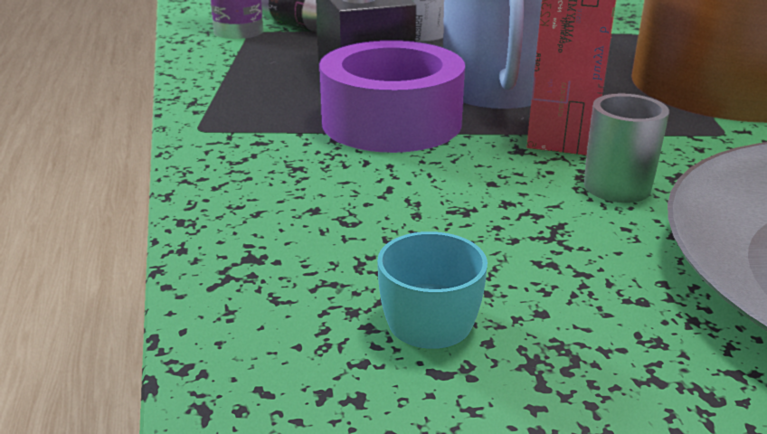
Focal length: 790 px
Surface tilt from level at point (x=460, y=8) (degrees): 89°
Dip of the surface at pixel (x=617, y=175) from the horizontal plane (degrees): 88°
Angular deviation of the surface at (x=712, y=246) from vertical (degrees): 66°
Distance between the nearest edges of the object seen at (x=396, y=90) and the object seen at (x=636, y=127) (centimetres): 10.5 centimetres
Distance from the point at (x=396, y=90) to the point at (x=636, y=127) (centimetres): 16.2 centimetres
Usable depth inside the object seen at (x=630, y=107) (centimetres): 5.4 centimetres
